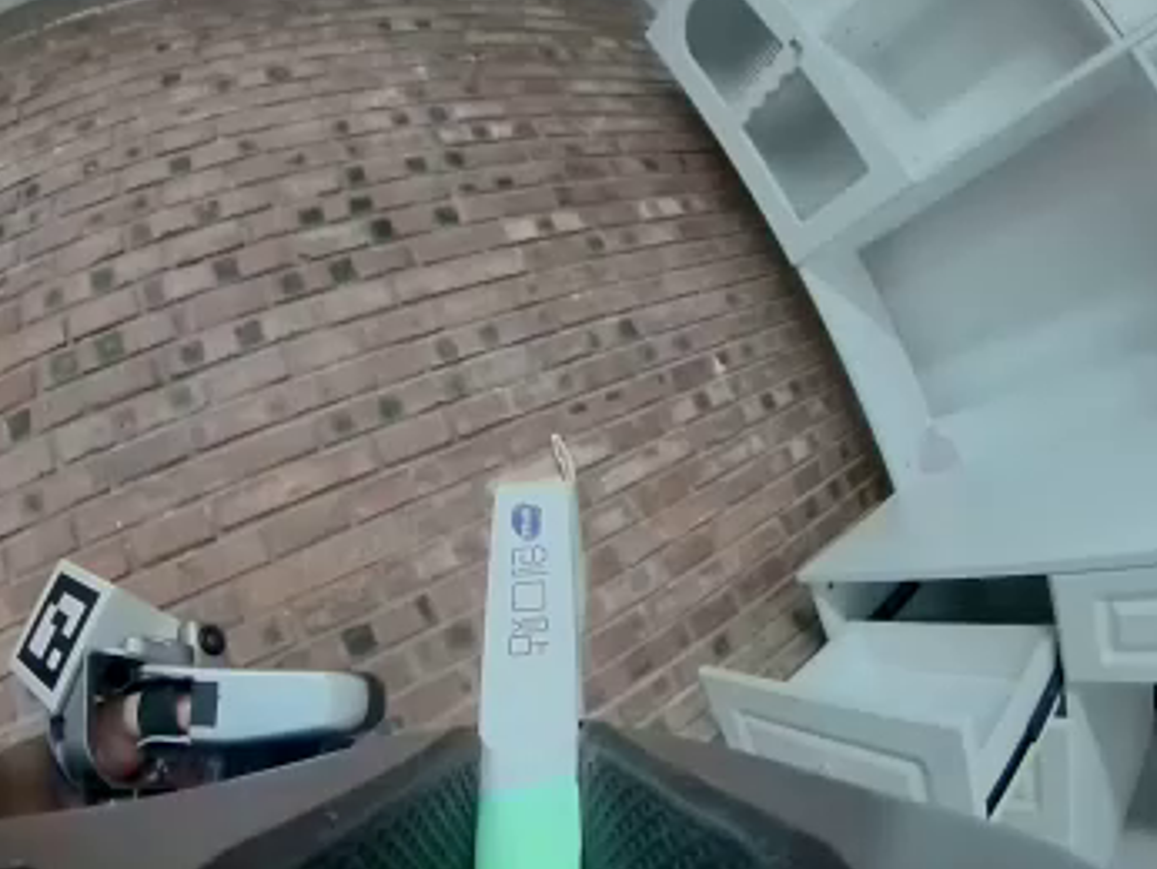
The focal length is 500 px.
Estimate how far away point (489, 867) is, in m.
0.09
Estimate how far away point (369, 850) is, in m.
0.07
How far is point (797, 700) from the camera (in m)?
0.51
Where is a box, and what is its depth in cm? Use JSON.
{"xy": [530, 833], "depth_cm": 9.6}
